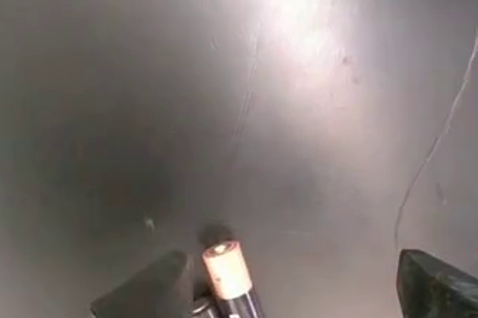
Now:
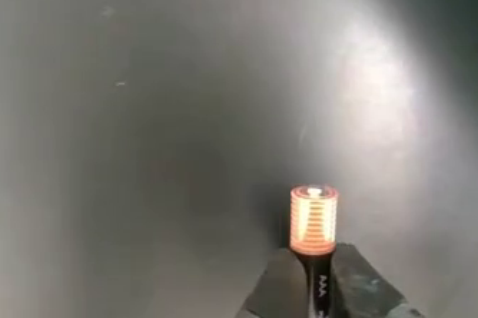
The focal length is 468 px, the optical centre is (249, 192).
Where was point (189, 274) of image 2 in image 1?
[190, 150]
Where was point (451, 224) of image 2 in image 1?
[434, 27]
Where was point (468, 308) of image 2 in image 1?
[469, 109]
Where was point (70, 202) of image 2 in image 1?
[41, 106]
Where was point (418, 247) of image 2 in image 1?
[409, 59]
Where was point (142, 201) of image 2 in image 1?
[119, 84]
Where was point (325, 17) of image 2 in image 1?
out of view
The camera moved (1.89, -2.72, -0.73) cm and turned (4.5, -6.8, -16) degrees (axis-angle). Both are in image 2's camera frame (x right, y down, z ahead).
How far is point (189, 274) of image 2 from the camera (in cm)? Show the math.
Same point in image 1: (190, 150)
Lens distortion: small
Corrected for the turn = (190, 150) rotated by (-4.5, 6.8, 16) degrees = (254, 180)
Parallax in y = 180 - 274 = -94 px
Pixels from centre = 180 - 192 = -12 px
Depth = (focal length * move down - pixels from centre * move ahead) / parallax = (468 * (-2.72) - (-12) * (-0.73)) / (-94) = (-1272.96 - 8.76) / (-94) = -1281.72 / (-94) = 13.6 cm
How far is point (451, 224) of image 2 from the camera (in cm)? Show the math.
Same point in image 1: (434, 27)
Lens distortion: small
Corrected for the turn = (434, 27) rotated by (-4.5, 6.8, 16) degrees = (532, 125)
Parallax in y = 125 - 224 = -99 px
Pixels from centre = 125 - 192 = -67 px
Depth = (focal length * move down - pixels from centre * move ahead) / parallax = (468 * (-2.72) - (-67) * (-0.73)) / (-99) = (-1272.96 - 48.91) / (-99) = -1321.87 / (-99) = 13.4 cm
